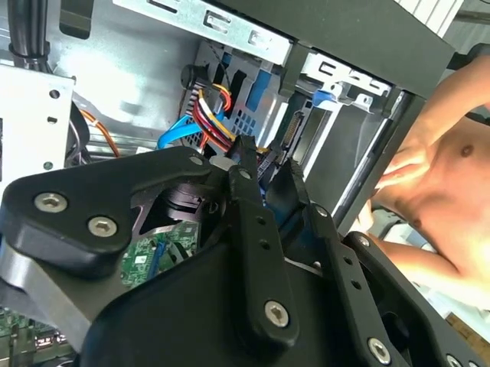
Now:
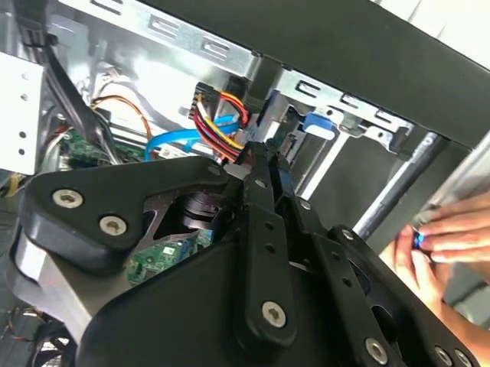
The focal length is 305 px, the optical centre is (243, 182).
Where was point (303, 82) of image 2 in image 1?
[324, 63]
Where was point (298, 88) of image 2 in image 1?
[320, 69]
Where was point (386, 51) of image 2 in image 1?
[383, 29]
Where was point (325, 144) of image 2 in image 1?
[324, 116]
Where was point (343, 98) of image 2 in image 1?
[350, 72]
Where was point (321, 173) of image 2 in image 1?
[321, 142]
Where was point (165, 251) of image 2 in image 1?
[137, 260]
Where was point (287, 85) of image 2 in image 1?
[312, 67]
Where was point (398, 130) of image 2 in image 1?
[383, 93]
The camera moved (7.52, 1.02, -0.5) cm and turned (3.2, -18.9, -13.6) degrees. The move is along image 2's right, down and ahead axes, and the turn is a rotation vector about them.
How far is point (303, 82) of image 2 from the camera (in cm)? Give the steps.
Same point in image 1: (324, 63)
Lens distortion: small
Corrected for the turn = (324, 63) rotated by (-3.2, 18.9, 13.6) degrees = (473, 102)
Disparity in x = 473 − 303 = 170 px
Pixels from centre = 473 − 243 = 230 px
Depth = (focal length × move right − pixels from centre × move ahead) ÷ disparity = (305 × 7.52 − 230 × (-0.5)) ÷ 170 = (2293.6 − (-115)) ÷ 170 = 2408.6 ÷ 170 = 14.2 cm
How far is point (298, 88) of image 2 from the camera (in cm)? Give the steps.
Same point in image 1: (320, 69)
Lens distortion: small
Corrected for the turn = (320, 69) rotated by (-3.2, 18.9, 13.6) degrees = (466, 108)
Disparity in x = 466 − 298 = 168 px
Pixels from centre = 466 − 243 = 223 px
Depth = (focal length × move right − pixels from centre × move ahead) ÷ disparity = (305 × 7.52 − 223 × (-0.5)) ÷ 168 = (2293.6 − (-111.5)) ÷ 168 = 2405.1 ÷ 168 = 14.3 cm
